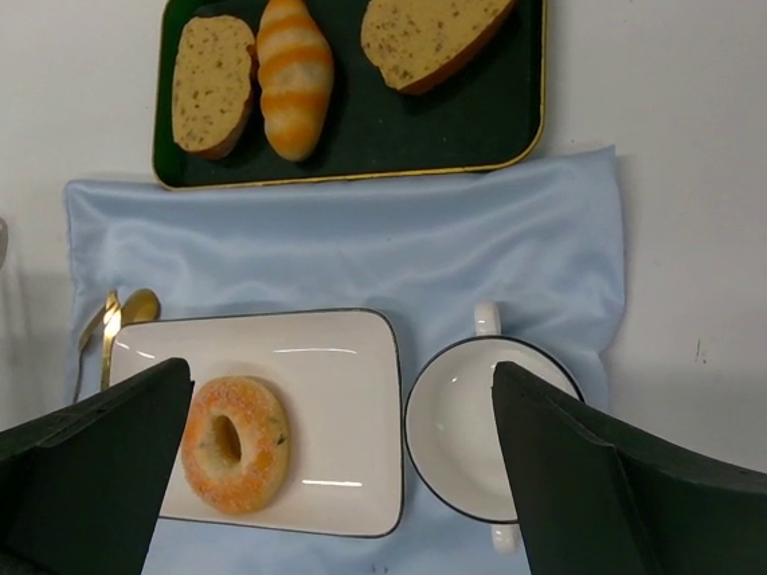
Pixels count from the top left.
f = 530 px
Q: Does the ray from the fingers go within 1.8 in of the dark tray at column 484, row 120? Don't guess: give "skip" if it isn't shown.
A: Nope
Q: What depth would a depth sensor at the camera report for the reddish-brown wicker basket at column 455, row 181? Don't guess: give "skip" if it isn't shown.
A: skip
